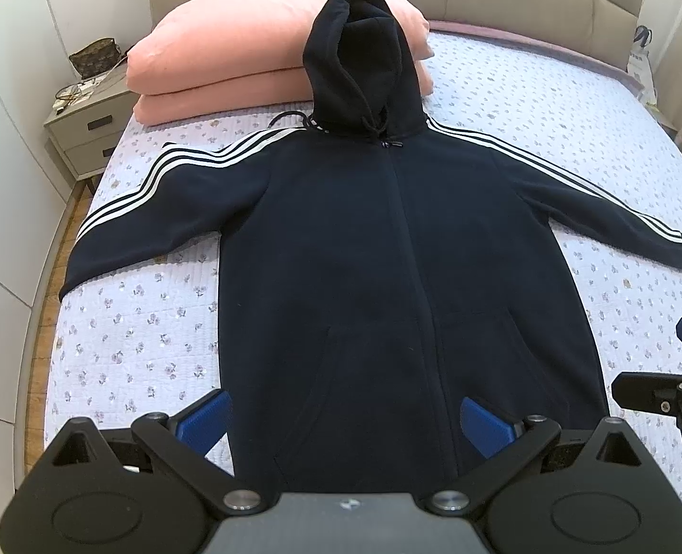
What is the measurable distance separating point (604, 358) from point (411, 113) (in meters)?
0.532

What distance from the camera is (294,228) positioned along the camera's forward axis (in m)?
0.491

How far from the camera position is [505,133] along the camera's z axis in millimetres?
664

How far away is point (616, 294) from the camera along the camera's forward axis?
468mm

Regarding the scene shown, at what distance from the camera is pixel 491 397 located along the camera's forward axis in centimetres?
37.2

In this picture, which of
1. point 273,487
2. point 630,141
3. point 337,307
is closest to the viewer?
point 273,487

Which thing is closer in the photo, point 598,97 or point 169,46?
point 169,46

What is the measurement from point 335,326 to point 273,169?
0.295 metres

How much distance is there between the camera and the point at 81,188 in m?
1.320

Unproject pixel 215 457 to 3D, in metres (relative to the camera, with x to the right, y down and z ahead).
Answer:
(-0.138, 0.194, 0.330)

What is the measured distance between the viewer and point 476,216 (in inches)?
20.43

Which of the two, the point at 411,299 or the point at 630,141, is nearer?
the point at 411,299

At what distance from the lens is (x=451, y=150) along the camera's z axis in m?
0.599

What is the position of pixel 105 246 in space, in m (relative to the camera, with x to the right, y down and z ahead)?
(-0.376, -0.056, 0.474)

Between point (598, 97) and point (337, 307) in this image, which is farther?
point (598, 97)

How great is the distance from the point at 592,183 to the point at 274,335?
0.693 m

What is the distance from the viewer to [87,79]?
1045mm

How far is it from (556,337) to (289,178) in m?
0.465

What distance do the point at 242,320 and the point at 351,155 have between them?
0.333 meters

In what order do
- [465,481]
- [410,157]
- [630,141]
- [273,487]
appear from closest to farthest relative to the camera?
[465,481], [273,487], [410,157], [630,141]

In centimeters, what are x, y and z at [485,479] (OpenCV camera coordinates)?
(3.1, 4.3, 6.1)

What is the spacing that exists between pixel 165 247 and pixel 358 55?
447mm

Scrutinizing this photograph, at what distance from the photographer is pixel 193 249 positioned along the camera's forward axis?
0.481m
